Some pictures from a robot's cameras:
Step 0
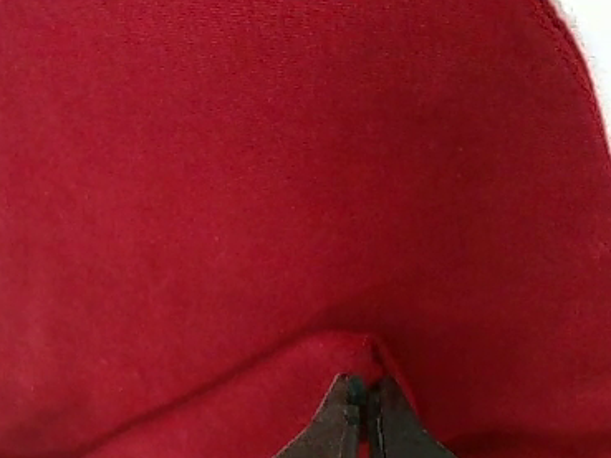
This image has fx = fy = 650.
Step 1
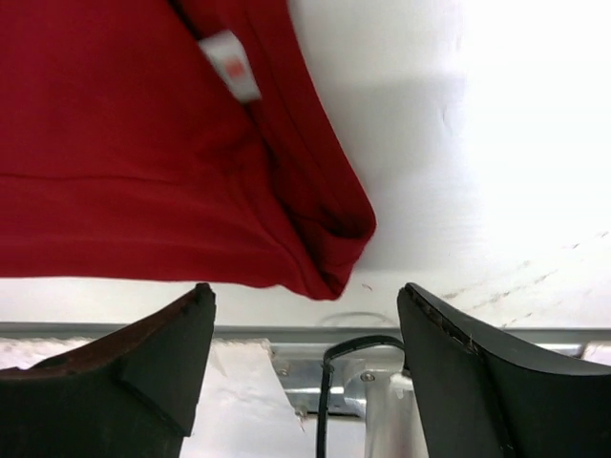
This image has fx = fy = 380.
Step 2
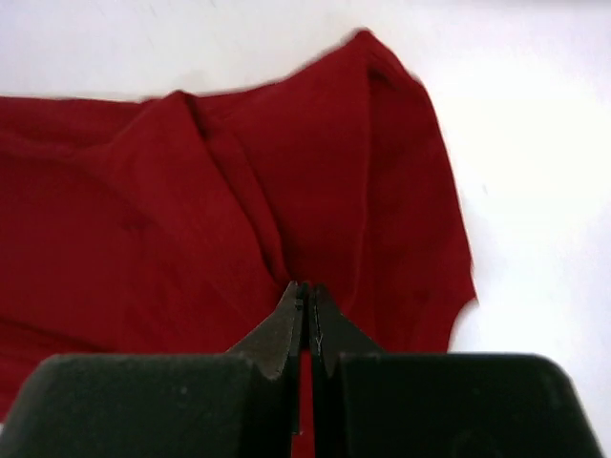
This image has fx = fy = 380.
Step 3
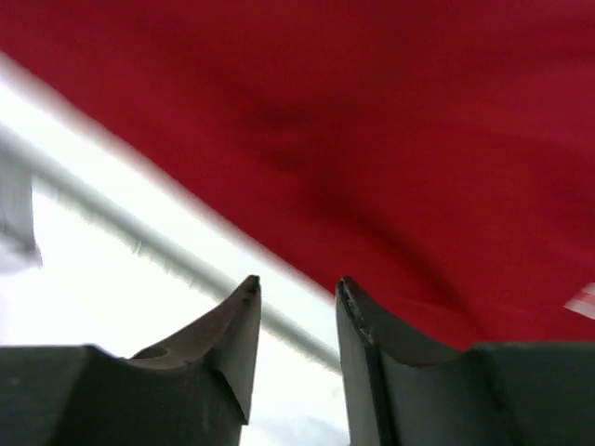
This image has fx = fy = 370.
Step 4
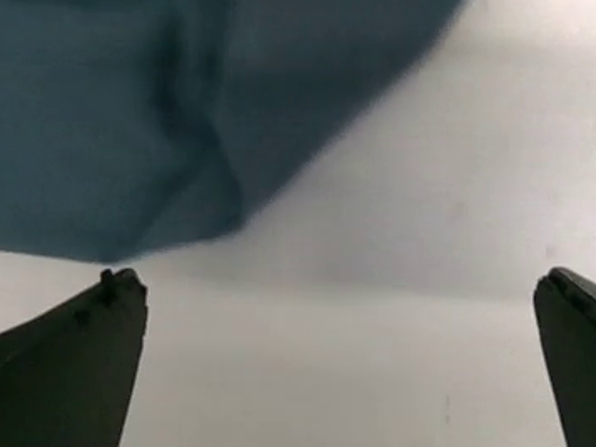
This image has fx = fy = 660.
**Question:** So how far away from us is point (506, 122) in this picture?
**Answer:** about 22.6 cm

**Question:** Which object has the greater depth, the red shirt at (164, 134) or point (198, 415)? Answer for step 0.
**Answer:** point (198, 415)

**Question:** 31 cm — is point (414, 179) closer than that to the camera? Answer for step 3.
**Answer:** yes

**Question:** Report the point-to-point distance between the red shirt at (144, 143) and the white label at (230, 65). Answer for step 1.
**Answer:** about 5.8 cm

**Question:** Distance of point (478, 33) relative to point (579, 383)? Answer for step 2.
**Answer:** about 22.1 cm

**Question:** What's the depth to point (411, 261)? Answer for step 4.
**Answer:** about 25.5 cm

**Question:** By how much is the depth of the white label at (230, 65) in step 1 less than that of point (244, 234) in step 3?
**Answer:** 15.6 cm

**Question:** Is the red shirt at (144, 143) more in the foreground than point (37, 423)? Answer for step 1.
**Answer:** no

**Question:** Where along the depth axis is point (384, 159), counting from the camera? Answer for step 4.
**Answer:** about 24.0 cm

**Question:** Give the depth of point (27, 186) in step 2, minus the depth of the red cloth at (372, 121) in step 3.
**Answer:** 6.2 cm

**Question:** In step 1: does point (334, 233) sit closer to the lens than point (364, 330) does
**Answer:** yes

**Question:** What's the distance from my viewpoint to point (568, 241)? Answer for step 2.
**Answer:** about 21.6 cm

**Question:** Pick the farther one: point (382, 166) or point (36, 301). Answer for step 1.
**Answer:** point (36, 301)

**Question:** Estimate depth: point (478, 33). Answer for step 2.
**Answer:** about 21.0 cm

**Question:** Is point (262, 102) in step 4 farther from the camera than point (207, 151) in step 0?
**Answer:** yes

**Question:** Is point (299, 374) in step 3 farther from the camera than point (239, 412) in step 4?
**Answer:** yes

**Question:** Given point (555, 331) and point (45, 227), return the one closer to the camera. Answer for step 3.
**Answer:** point (555, 331)

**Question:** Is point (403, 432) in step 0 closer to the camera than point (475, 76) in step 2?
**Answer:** yes

